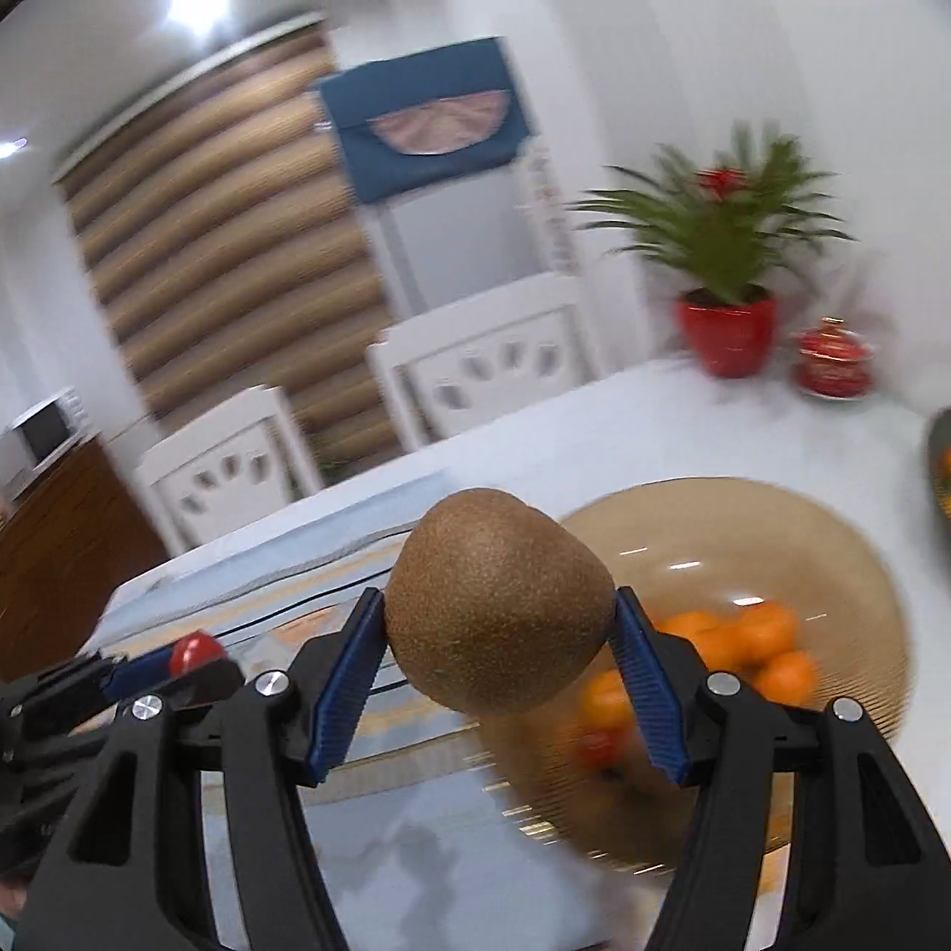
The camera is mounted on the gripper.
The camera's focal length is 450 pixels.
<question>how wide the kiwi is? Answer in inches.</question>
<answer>2.1 inches</answer>
